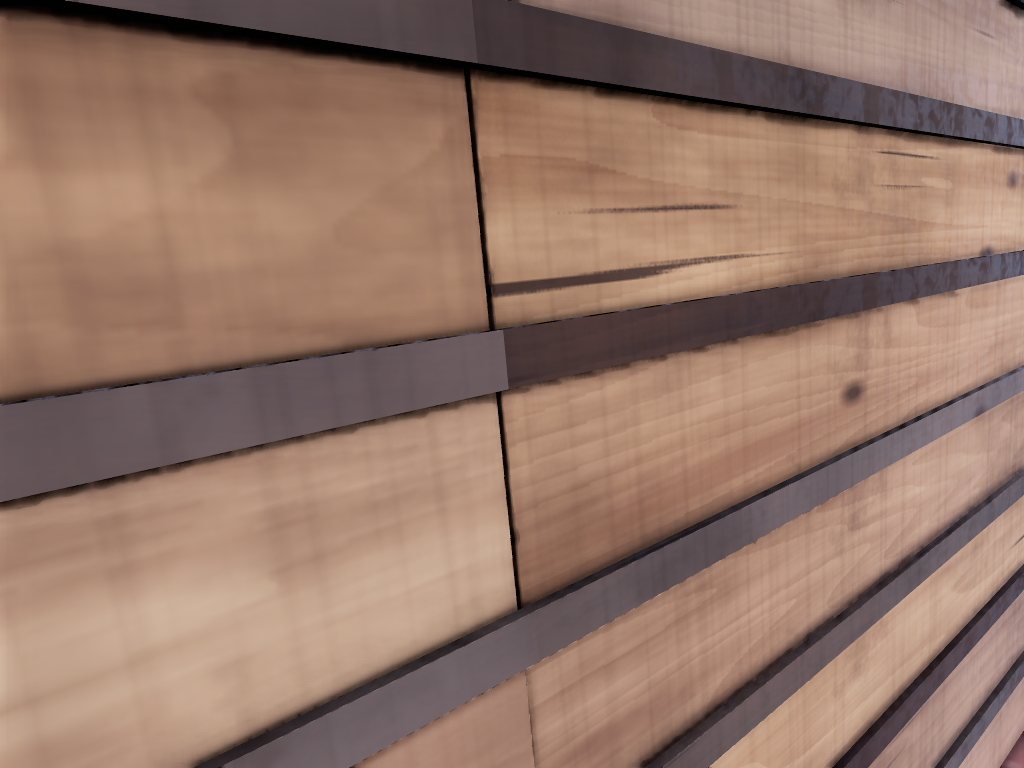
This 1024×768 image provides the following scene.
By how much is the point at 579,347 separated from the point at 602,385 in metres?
0.060

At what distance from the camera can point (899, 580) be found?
1.017 meters

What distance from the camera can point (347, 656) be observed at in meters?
0.457

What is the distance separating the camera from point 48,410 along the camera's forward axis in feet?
1.068

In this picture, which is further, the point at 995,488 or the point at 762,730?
the point at 995,488

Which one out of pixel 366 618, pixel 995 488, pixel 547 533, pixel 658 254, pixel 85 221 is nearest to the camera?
pixel 85 221

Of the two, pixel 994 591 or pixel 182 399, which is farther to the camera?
pixel 994 591

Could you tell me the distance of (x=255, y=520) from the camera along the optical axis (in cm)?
40.9

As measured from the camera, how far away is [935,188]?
100.2 centimetres

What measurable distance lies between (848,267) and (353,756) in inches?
33.18

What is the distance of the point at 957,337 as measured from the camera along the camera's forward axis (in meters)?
1.115

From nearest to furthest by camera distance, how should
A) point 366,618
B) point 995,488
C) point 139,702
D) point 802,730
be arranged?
point 139,702, point 366,618, point 802,730, point 995,488

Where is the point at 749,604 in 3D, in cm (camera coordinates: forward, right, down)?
(78.6, 30.9, 28.7)

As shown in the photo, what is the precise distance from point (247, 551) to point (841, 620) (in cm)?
87.3

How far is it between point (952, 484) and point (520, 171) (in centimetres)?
114.6

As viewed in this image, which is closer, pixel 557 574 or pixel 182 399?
pixel 182 399

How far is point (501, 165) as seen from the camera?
0.498 metres

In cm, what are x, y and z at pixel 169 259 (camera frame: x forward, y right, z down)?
(36.7, -20.8, -7.6)

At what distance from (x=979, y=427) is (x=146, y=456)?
1.472 m

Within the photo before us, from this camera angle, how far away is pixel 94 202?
1.124 feet

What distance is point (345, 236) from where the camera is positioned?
429mm

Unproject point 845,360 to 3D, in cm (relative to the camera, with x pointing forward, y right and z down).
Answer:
(87.2, 48.2, -3.4)

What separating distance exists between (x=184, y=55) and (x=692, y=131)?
0.477 meters
